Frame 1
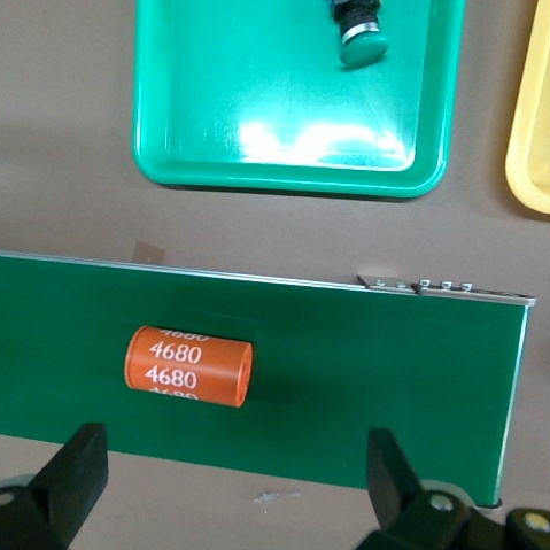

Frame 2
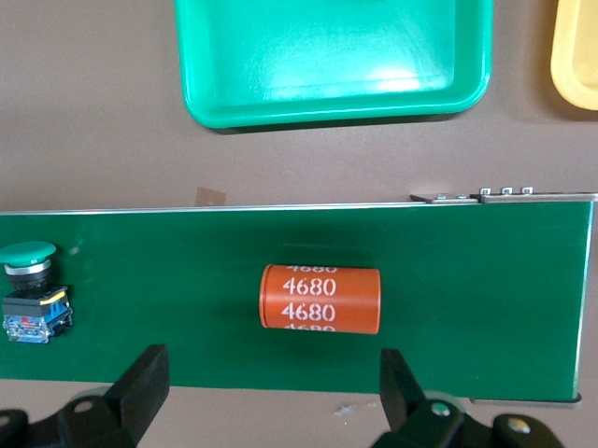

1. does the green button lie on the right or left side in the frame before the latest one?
Right
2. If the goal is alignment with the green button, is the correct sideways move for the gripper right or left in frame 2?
Left
